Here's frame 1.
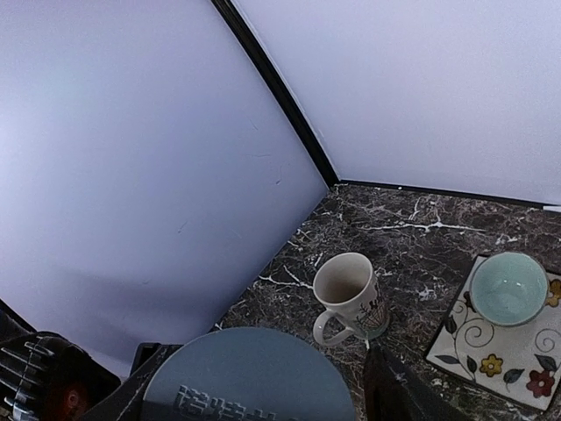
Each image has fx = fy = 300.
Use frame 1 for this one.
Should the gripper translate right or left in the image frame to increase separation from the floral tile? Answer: left
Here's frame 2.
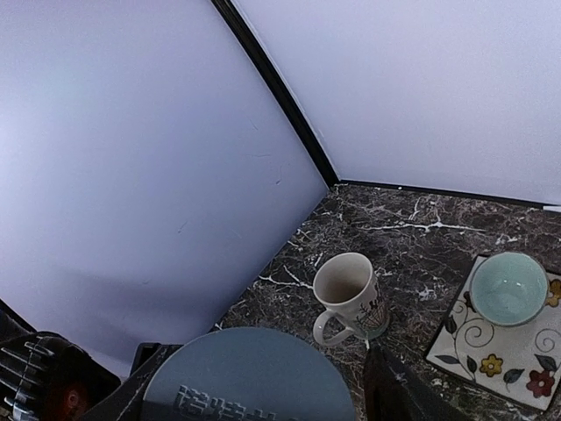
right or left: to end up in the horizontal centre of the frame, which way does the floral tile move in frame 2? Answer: left
